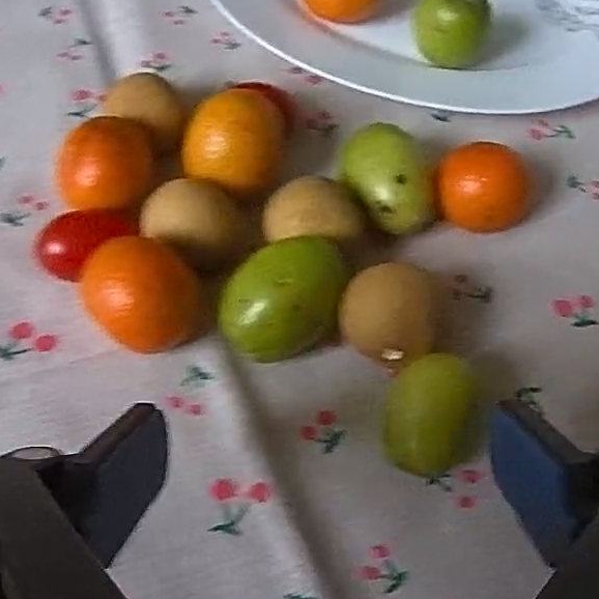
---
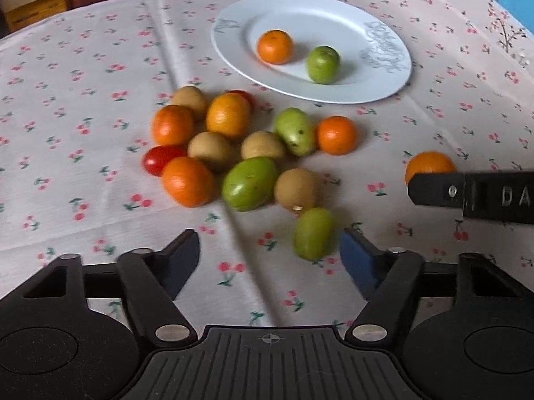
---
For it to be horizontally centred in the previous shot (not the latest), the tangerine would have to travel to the right.
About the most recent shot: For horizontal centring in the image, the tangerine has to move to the right.
